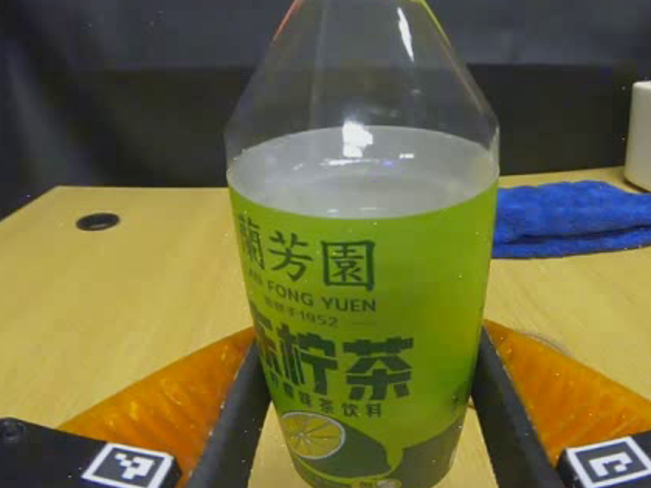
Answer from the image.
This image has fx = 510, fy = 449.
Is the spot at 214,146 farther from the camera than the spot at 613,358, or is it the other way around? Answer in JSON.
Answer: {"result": "spot at 214,146"}
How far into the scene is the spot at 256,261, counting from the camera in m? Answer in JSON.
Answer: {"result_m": 0.109}
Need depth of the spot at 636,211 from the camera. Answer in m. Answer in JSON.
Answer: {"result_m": 0.428}
